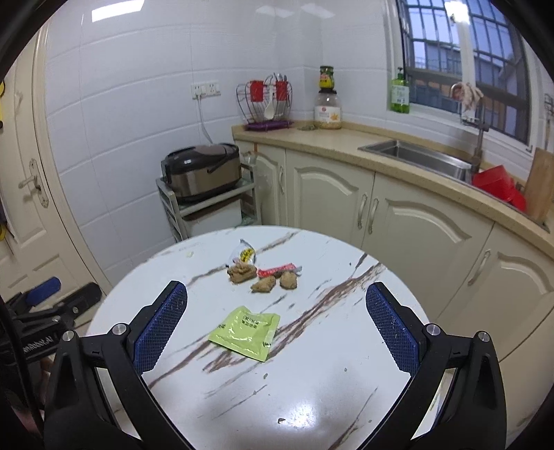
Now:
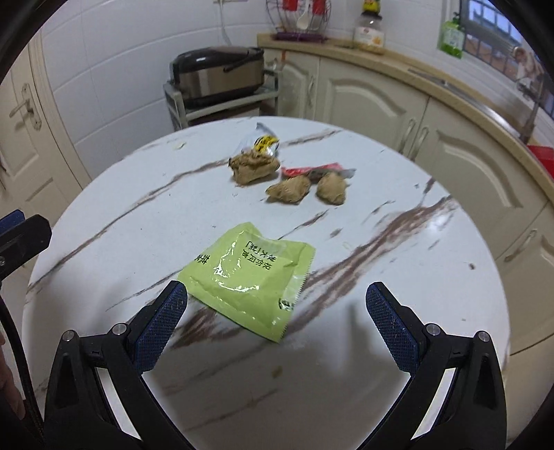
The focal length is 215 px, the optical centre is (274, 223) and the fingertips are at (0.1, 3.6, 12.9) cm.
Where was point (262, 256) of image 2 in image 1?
[252, 322]
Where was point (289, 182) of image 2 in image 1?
[262, 281]
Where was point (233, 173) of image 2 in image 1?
[230, 276]
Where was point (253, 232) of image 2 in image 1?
[246, 311]
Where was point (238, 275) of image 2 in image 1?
[240, 332]
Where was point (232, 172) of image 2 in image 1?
[229, 276]
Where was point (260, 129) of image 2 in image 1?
[242, 243]
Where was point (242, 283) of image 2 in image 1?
[243, 336]
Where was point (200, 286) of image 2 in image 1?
[222, 338]
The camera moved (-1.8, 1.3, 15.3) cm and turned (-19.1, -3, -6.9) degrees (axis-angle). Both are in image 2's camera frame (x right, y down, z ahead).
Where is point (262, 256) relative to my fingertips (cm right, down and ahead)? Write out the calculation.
Match in image 1: (252, 322)
Lens distortion: too large to triangulate
Depth by eye ≈ 15.3 cm
Right of the camera = (x − centre x) × depth ÷ focal length = (262 − 274) × 15.3 ÷ 215 = -0.9 cm
Down from the camera = (y − centre y) × depth ÷ focal length = (256 − 223) × 15.3 ÷ 215 = 2.3 cm
Offset = (right, down, depth) − fingertips = (-0.9, 2.3, 15.3) − (0.1, 3.6, 12.9) = (-1.0, -1.3, 2.4) cm
Would the fingertips close on that exact spot? no
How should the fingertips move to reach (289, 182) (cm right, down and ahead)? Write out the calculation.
Match in image 1: (262, 281)
Lens distortion: too large to triangulate
Depth by eye ≈ 18.8 cm
Right of the camera = (x − centre x) × depth ÷ focal length = (289 − 274) × 18.8 ÷ 215 = 1.3 cm
Down from the camera = (y − centre y) × depth ÷ focal length = (182 − 223) × 18.8 ÷ 215 = -3.6 cm
Offset = (right, down, depth) − fingertips = (1.3, -3.6, 18.8) − (0.1, 3.6, 12.9) = (1.2, -7.2, 5.9) cm
Would the fingertips close on that exact spot? no
